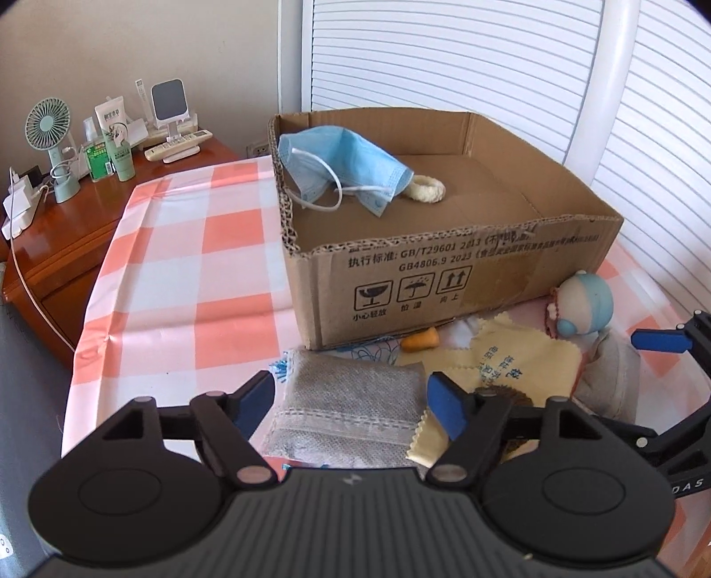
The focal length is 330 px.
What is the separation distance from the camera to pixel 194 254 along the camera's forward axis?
0.254 meters

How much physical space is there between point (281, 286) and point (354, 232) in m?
0.068

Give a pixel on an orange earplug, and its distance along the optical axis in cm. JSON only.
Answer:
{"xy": [420, 343], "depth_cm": 19.9}

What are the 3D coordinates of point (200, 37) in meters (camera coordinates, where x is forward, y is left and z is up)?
(0.565, 0.377, 0.652)

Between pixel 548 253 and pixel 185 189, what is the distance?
1.176 ft

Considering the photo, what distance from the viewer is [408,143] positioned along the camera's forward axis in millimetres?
366

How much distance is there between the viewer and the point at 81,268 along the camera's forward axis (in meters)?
0.374

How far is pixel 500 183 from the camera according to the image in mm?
335

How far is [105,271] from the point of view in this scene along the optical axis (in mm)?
240

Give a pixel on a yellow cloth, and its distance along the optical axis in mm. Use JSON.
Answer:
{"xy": [519, 368], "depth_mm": 172}

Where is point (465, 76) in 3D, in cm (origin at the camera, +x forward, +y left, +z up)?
(46.3, -20.1, 39.3)

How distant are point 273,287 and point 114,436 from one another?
0.174 m

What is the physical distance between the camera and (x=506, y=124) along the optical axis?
45.8 centimetres

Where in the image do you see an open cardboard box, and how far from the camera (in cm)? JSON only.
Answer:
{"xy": [400, 284], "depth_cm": 17.0}

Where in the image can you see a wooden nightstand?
[67,231]

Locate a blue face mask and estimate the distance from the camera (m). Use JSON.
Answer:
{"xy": [347, 164], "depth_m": 0.278}

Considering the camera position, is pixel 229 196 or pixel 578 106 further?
pixel 578 106

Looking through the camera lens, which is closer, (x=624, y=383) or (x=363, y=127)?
(x=624, y=383)

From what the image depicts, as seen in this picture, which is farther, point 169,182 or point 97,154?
point 97,154

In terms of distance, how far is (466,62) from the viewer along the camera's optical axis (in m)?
0.445

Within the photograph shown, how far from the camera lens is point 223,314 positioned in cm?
21.4

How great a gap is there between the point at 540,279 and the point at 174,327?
257 mm

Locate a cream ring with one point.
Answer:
[428, 188]
